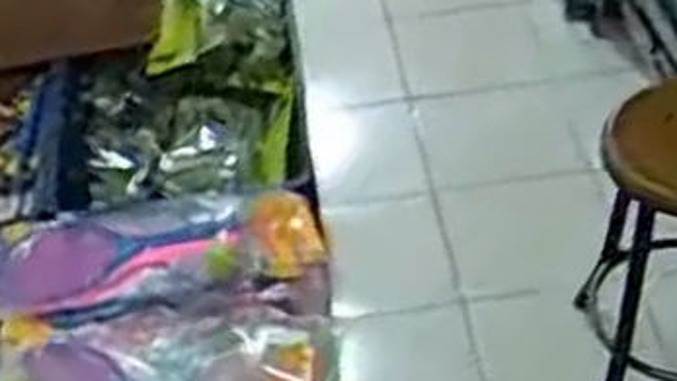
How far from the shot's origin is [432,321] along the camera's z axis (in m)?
2.11

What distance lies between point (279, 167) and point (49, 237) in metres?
0.47

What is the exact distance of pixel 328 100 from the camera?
2.69m

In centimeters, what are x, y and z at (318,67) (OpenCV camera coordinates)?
(-3.8, -24.1, 266.1)

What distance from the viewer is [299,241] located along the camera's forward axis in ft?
6.13

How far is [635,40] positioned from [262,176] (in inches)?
33.34

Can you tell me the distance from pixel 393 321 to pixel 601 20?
897 millimetres

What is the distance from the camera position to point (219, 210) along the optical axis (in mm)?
1947

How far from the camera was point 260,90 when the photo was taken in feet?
7.55

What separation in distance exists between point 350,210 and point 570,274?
0.60 m

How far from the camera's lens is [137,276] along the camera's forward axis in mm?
1855

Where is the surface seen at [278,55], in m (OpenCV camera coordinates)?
(-0.103, -0.229, 2.305)

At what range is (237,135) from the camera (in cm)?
228.4

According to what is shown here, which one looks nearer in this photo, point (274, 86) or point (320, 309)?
point (320, 309)

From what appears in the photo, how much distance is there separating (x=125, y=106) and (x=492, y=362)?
2.511 feet

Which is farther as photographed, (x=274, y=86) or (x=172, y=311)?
(x=274, y=86)

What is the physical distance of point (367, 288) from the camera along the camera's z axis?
279.4 cm

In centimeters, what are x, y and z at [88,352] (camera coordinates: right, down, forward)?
(-32.3, 20.9, 175.4)

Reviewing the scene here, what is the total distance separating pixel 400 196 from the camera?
271.7 cm

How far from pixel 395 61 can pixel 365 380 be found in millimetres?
858
